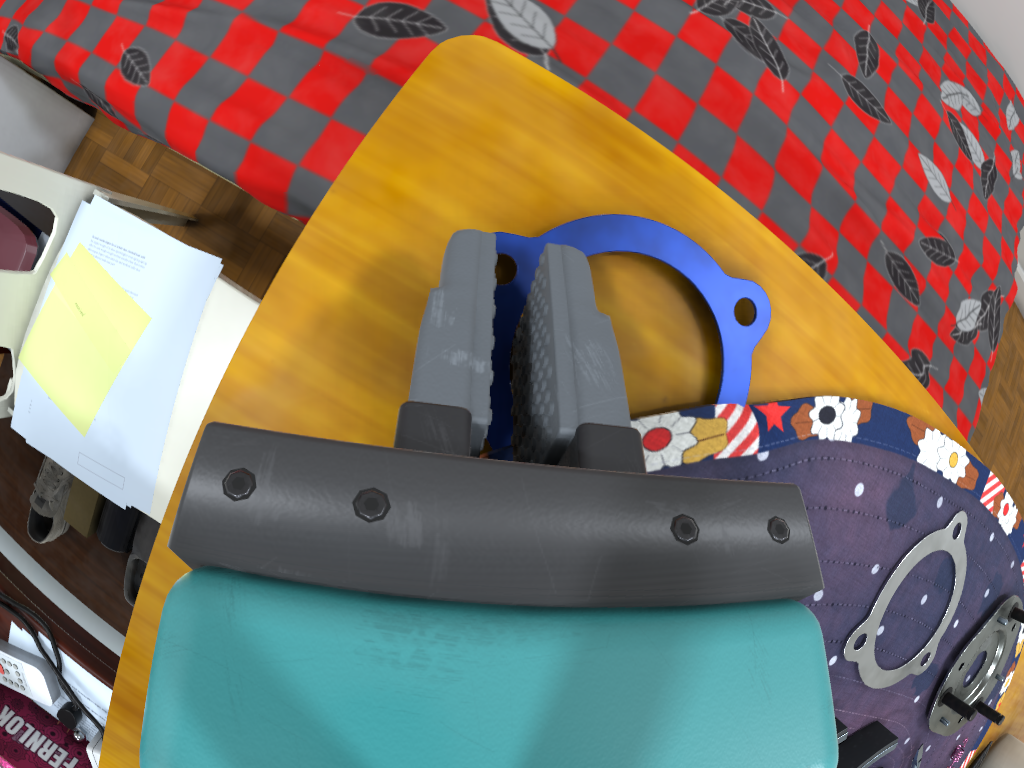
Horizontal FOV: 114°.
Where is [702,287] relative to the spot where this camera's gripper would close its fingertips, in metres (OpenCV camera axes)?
(0.059, -0.007, 0.017)

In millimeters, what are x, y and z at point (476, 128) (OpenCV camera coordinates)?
(-11, -76, 140)

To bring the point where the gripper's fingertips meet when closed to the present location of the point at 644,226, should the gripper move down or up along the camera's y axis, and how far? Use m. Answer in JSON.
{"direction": "up", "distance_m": 0.023}

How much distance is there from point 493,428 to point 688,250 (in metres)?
0.078

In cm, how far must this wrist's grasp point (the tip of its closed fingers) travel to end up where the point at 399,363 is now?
3.6

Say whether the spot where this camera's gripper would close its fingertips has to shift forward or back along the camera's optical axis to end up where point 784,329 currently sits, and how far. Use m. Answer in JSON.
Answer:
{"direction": "forward", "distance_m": 0.031}

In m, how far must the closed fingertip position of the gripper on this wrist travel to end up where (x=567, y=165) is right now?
0.049

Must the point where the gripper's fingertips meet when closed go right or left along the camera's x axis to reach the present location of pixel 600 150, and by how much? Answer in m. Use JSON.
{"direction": "right", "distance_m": 0.029}

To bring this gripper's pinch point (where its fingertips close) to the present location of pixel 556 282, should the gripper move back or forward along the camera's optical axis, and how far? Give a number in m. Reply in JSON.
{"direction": "back", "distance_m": 0.023}

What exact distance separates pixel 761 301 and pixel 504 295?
8.3 cm

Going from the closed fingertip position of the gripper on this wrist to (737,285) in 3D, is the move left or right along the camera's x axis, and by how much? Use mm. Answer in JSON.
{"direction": "right", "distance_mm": 72}

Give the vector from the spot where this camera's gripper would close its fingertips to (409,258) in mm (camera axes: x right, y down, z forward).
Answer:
(-27, -13, 11)

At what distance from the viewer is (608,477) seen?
7.1cm

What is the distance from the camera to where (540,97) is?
0.142 metres

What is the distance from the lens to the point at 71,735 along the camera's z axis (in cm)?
28.7

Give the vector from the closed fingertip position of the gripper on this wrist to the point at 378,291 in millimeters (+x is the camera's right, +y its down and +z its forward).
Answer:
(-36, -3, 10)

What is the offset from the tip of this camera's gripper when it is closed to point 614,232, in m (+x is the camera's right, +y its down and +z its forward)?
(0.031, -0.021, 0.011)

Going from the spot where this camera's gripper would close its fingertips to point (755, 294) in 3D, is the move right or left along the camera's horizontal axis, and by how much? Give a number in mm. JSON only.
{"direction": "right", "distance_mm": 79}

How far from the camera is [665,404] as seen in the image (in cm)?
15.5
